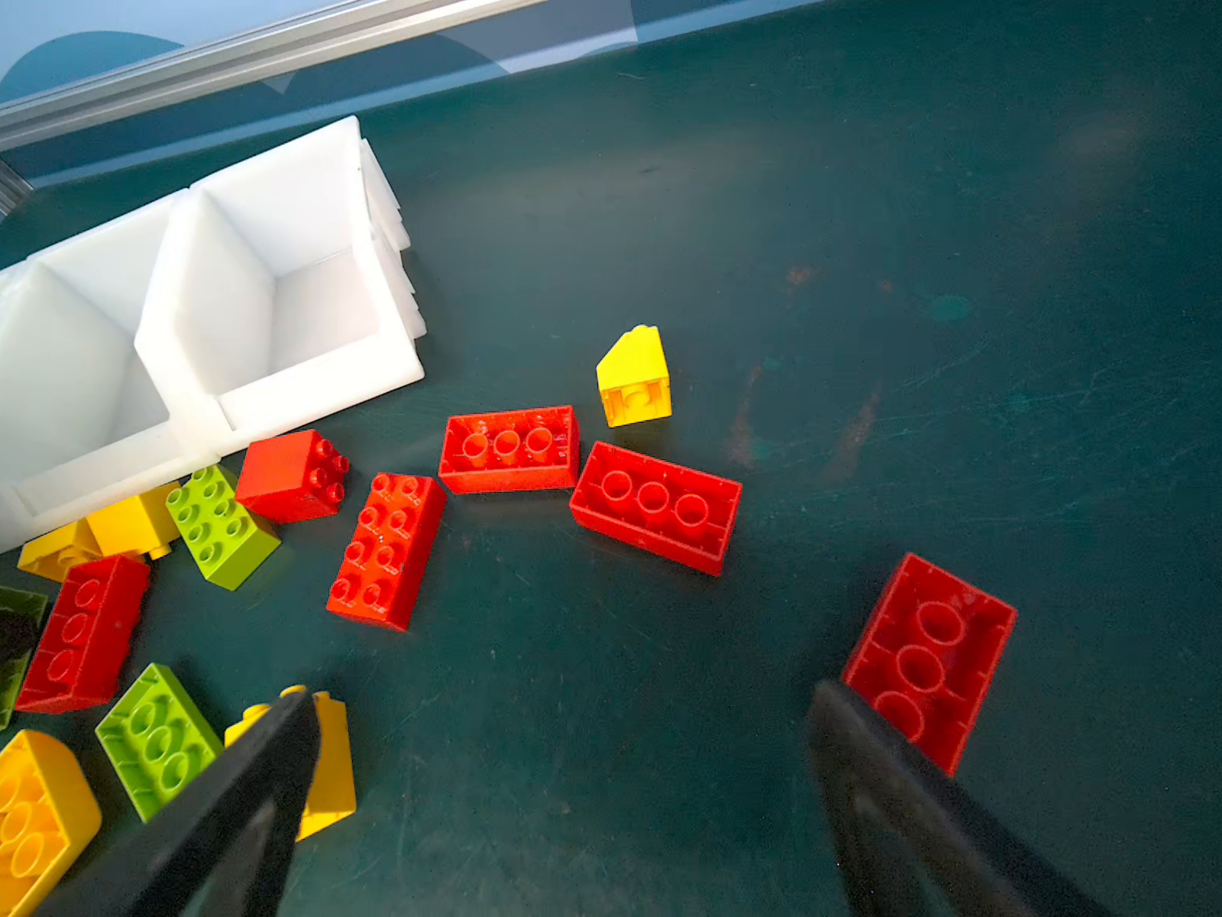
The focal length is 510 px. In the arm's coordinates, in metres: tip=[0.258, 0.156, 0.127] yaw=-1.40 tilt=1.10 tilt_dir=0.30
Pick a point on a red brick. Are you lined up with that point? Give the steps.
Red brick: at (931, 659)
Going straight down, the gripper lands at: (618, 765)
Gap right in the picture: about 0.105 m
Gap up in the picture: about 0.022 m
Picture right, in the arm's axes = (cos(yaw), sin(yaw)) = (cos(-1.40), sin(-1.40)) = (0.170, -0.985)
Picture up, in the arm's axes = (-sin(yaw), cos(yaw)) = (0.985, 0.170)
Move = gap right * picture right + gap up * picture up = 0.105 * (0.170, -0.985) + 0.022 * (0.985, 0.170) = (0.040, -0.100) m
Goal = tip + move = (0.258, 0.156) + (0.040, -0.100) = (0.298, 0.056) m
Length of the move = sqrt(0.040^2 + (-0.100)^2) = 0.108 m
Lined up (within 0.02 m)? 0.108 >= 0.02, so no
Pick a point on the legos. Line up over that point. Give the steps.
Legos: at (390, 547)
Going straight down, the gripper lands at: (618, 765)
Gap right in the picture: about -0.091 m
Gap up in the picture: about 0.079 m
Picture right, in the arm's axes = (cos(yaw), sin(yaw)) = (cos(-1.40), sin(-1.40)) = (0.170, -0.985)
Picture up, in the arm's axes = (-sin(yaw), cos(yaw)) = (0.985, 0.170)
Move = gap right * picture right + gap up * picture up = -0.091 * (0.170, -0.985) + 0.079 * (0.985, 0.170) = (0.062, 0.103) m
Goal = tip + move = (0.258, 0.156) + (0.062, 0.103) = (0.320, 0.259) m
Length of the move = sqrt(0.062^2 + 0.103^2) = 0.120 m
Lined up to begin with (within 0.02 m)? 0.120 >= 0.02, so no
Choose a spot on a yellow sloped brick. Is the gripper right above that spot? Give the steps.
Yellow sloped brick: at (633, 377)
Going straight down, the gripper lands at: (618, 765)
Gap right in the picture: about 0.025 m
Gap up in the picture: about 0.140 m
Picture right, in the arm's axes = (cos(yaw), sin(yaw)) = (cos(-1.40), sin(-1.40)) = (0.170, -0.985)
Picture up, in the arm's axes = (-sin(yaw), cos(yaw)) = (0.985, 0.170)
Move = gap right * picture right + gap up * picture up = 0.025 * (0.170, -0.985) + 0.140 * (0.985, 0.170) = (0.142, -0.001) m
Goal = tip + move = (0.258, 0.156) + (0.142, -0.001) = (0.400, 0.155) m
Length of the move = sqrt(0.142^2 + (-0.001)^2) = 0.142 m
Lined up (within 0.02 m)? 0.142 >= 0.02, so no
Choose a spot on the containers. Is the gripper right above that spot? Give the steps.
Containers: at (316, 392)
Going straight down, the gripper lands at: (618, 765)
Gap right in the picture: about -0.143 m
Gap up in the picture: about 0.164 m
Picture right, in the arm's axes = (cos(yaw), sin(yaw)) = (cos(-1.40), sin(-1.40)) = (0.170, -0.985)
Picture up, in the arm's axes = (-sin(yaw), cos(yaw)) = (0.985, 0.170)
Move = gap right * picture right + gap up * picture up = -0.143 * (0.170, -0.985) + 0.164 * (0.985, 0.170) = (0.137, 0.169) m
Goal = tip + move = (0.258, 0.156) + (0.137, 0.169) = (0.395, 0.325) m
Length of the move = sqrt(0.137^2 + 0.169^2) = 0.218 m
Lined up (within 0.02 m)? 0.218 >= 0.02, so no
